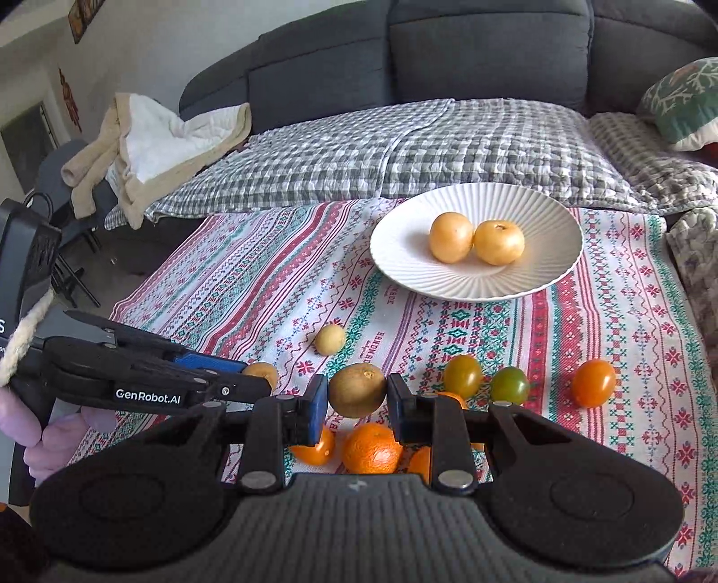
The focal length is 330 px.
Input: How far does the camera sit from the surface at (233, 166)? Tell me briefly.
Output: Roughly 29.3 inches from the viewpoint.
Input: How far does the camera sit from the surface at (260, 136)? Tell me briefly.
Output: Roughly 39.4 inches from the viewpoint.
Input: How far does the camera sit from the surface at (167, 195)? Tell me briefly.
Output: Roughly 33.7 inches from the viewpoint.
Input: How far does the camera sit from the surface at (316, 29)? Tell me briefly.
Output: Roughly 33.8 inches from the viewpoint.
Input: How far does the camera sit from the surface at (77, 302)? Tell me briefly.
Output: Roughly 59.4 inches from the viewpoint.
